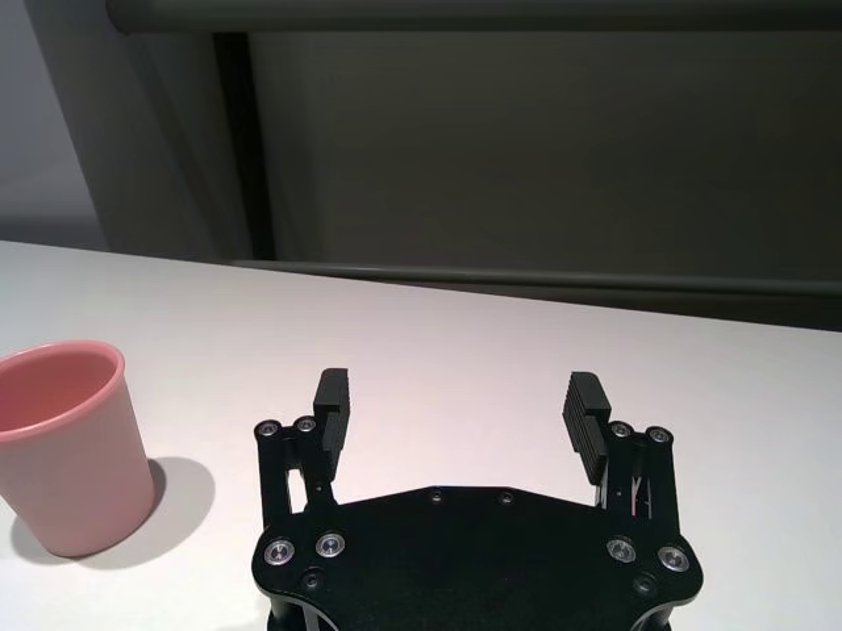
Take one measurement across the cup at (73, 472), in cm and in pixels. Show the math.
Actual size ≈ 9.9 cm
Endpoints: (41, 347), (94, 553)
Size in pixels = √((94 - 41)² + (553 - 347)²) = 213 px
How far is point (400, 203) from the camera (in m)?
0.93
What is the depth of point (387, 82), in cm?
82.3
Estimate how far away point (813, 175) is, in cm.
83.1
